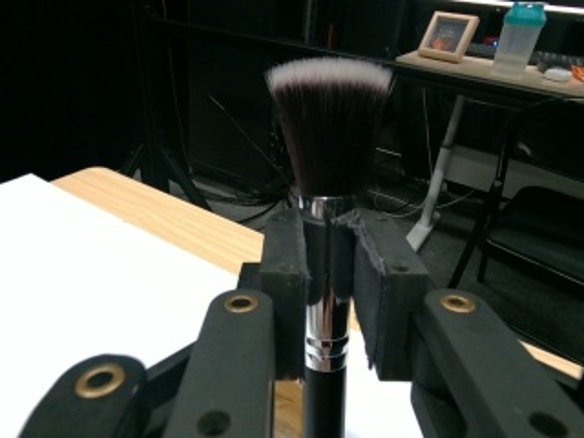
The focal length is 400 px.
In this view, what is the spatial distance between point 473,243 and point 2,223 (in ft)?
3.245

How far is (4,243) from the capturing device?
0.431 m

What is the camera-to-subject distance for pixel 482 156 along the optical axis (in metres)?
1.448

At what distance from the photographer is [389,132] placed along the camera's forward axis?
6.472 feet

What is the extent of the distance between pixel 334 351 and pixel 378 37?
1791mm

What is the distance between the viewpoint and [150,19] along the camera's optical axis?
1.196 meters

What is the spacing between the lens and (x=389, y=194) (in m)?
1.971

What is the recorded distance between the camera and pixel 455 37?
41.69 inches

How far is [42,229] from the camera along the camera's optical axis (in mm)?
460

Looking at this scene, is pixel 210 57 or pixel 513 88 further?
pixel 210 57

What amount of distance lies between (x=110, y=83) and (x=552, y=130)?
1337 millimetres

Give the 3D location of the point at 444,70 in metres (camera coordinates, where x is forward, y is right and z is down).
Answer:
(0.935, 0.362, -0.353)

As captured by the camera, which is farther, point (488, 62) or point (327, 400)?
point (488, 62)

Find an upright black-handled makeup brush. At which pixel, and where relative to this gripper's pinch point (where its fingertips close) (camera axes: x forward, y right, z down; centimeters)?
[327,172], offset (-3.4, -0.2, -1.6)

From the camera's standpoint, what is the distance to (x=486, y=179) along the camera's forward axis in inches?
58.04

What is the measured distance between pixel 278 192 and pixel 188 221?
51.97 inches

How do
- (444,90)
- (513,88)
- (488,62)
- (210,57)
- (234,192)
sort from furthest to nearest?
(234,192)
(210,57)
(488,62)
(444,90)
(513,88)

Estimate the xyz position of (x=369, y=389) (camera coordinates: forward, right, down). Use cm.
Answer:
(30.6, 6.0, 13.2)
